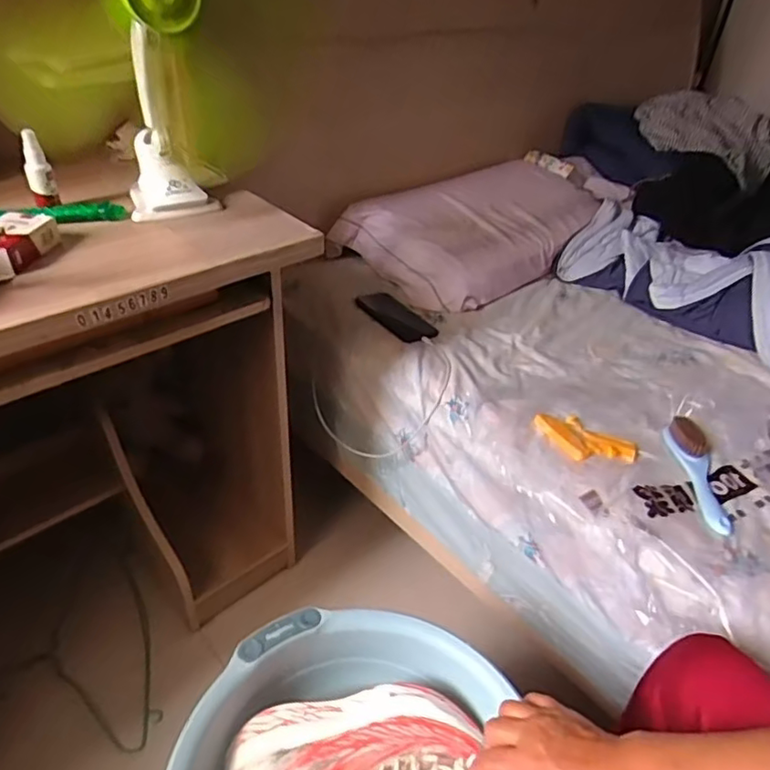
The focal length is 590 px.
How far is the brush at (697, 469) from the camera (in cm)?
84.1
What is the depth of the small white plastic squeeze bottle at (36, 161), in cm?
74.7
